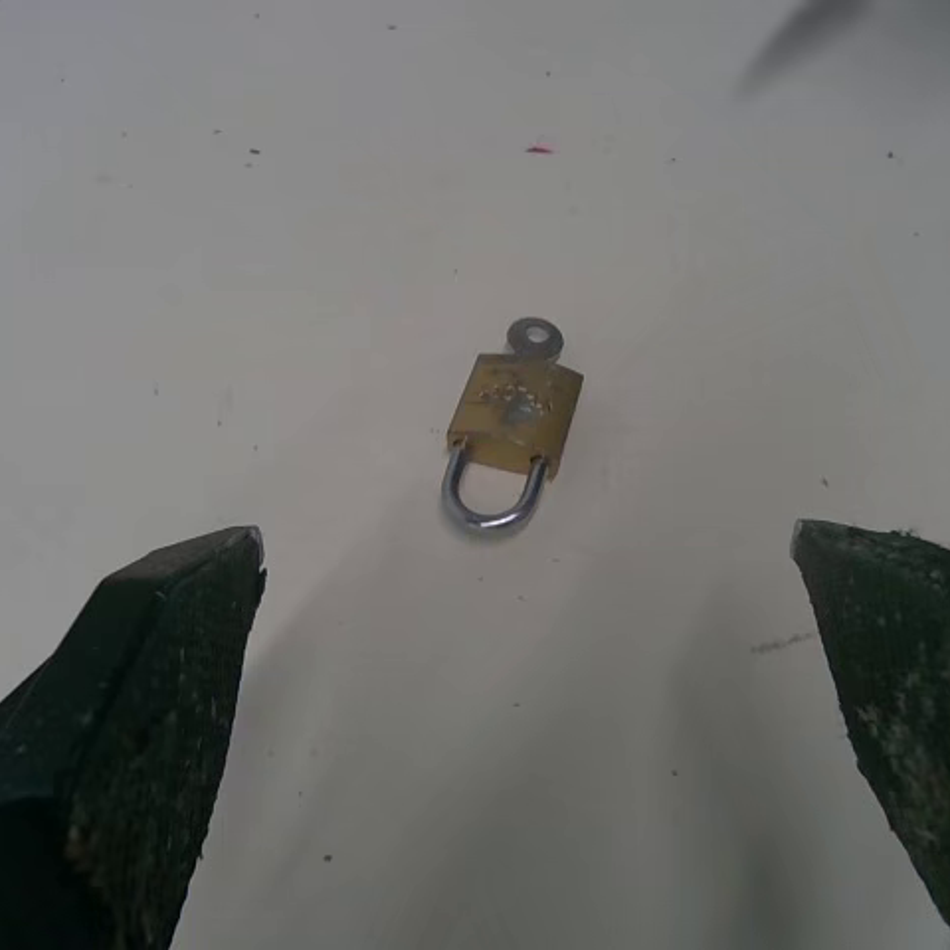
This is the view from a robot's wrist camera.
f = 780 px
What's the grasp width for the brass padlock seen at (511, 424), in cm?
2.2
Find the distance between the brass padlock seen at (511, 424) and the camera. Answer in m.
0.153
